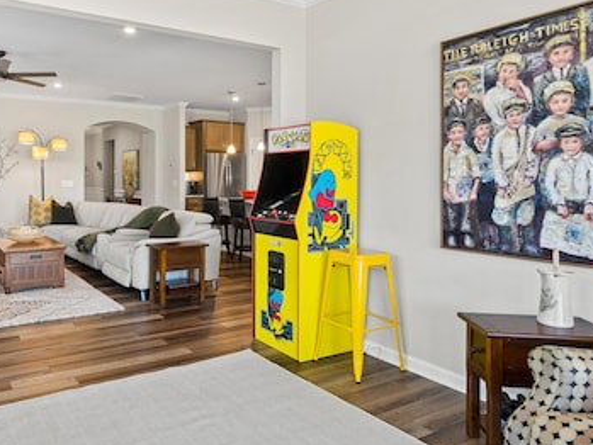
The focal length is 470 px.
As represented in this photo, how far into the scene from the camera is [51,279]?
4902 millimetres

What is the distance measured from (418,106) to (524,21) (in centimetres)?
74

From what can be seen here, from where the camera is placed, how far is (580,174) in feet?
8.53

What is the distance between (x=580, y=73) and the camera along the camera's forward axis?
8.41 ft

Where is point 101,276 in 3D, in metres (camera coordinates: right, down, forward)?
(-2.53, 0.69, 5.75)

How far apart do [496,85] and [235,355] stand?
242 centimetres

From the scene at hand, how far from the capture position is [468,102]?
9.81 ft

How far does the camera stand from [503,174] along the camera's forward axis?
113 inches

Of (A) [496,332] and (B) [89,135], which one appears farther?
(B) [89,135]

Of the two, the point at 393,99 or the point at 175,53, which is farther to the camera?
the point at 175,53

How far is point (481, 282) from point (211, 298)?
288 cm

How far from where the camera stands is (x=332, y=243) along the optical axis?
353cm

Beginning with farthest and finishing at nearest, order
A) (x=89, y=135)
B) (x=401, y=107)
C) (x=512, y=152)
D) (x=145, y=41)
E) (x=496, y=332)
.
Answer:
(x=89, y=135) → (x=145, y=41) → (x=401, y=107) → (x=512, y=152) → (x=496, y=332)

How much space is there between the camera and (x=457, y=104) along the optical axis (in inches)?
119

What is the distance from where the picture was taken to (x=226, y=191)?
8.85 meters

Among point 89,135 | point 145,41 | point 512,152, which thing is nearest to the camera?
point 512,152

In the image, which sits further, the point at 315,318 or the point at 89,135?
the point at 89,135

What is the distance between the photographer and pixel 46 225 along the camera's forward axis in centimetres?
704

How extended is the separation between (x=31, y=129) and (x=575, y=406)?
802cm

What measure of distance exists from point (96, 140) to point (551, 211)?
1087cm

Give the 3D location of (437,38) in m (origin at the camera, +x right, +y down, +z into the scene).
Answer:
(0.86, -1.18, 3.13)

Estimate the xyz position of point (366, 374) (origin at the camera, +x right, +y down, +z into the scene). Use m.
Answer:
(0.42, 1.00, 3.34)

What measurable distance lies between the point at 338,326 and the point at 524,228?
126 centimetres
